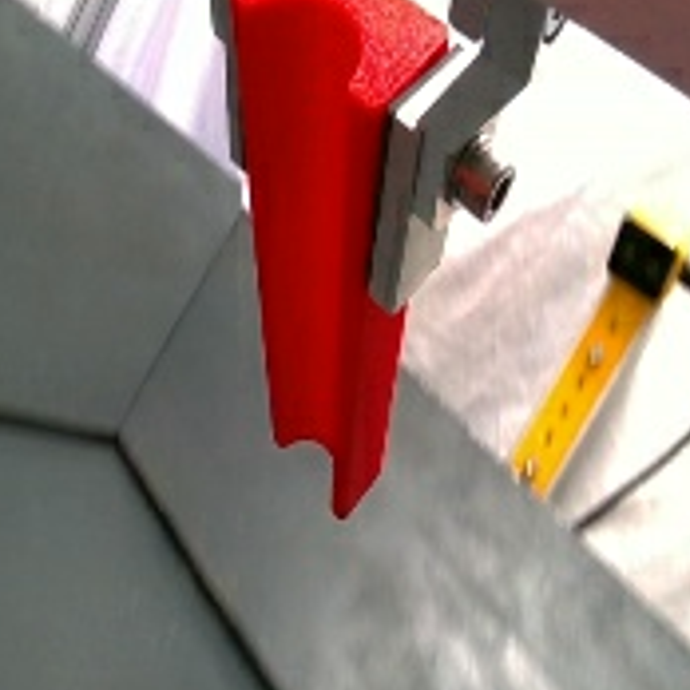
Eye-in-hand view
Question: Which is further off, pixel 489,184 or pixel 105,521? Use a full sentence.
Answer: Between pixel 105,521 and pixel 489,184, the one that lies farther from the camera is pixel 105,521.

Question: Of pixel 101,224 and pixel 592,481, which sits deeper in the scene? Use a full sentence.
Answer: Measured from the camera, the farther of pixel 101,224 and pixel 592,481 is pixel 592,481.

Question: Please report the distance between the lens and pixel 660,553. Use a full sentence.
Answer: The image puts pixel 660,553 at a depth of 48.4 centimeters.

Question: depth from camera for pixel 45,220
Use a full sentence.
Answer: The scene depth at pixel 45,220 is 38.4 centimeters.

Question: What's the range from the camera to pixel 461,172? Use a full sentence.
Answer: From where the picture was taken, pixel 461,172 is about 11.2 centimeters away.

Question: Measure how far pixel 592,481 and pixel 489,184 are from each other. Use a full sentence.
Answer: The estimated distance from pixel 489,184 to pixel 592,481 is 45.1 centimeters.

